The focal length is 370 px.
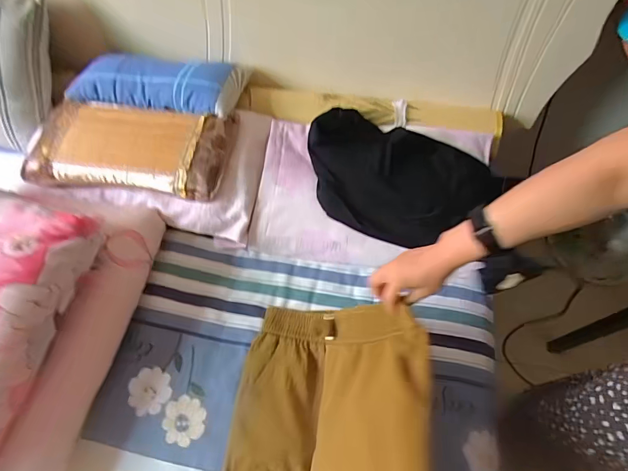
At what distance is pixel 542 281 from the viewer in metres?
1.284

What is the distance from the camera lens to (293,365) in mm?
643

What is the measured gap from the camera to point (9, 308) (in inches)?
20.56

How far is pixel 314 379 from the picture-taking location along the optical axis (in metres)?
0.635

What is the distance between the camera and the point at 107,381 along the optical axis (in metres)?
0.646

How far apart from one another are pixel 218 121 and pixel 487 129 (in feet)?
2.137

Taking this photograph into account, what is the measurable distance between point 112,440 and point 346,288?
47.4 centimetres

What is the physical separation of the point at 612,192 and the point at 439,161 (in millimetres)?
439

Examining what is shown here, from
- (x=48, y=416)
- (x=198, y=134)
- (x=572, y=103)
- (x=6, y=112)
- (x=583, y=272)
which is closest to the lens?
(x=48, y=416)

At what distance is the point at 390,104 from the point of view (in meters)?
0.866

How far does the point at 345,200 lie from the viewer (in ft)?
2.442

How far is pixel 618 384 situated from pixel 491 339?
0.677 ft

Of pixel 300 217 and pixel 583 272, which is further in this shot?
pixel 583 272

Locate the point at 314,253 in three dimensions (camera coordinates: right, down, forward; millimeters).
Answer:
(1, 37, 746)

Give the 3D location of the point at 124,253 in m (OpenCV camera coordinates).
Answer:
(-0.354, 0.034, 0.690)

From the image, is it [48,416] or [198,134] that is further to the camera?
[198,134]

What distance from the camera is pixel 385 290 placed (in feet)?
1.718

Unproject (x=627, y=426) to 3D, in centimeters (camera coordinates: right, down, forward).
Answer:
(42.1, 25.5, 49.5)

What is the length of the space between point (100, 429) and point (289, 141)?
64.6cm

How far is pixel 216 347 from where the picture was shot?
0.672 metres

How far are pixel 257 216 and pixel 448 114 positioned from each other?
52.6 centimetres

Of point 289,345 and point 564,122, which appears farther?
point 564,122

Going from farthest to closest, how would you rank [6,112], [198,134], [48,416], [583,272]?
[583,272]
[6,112]
[198,134]
[48,416]
